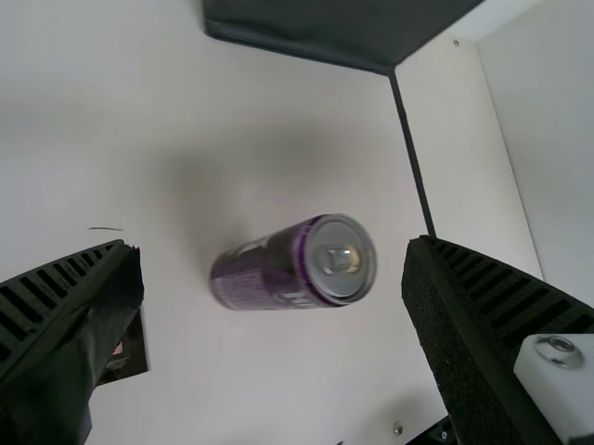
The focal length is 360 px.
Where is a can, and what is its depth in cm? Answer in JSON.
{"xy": [318, 263], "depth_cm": 20.7}
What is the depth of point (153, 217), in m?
0.311
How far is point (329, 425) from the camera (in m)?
0.361
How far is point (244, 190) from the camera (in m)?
0.367
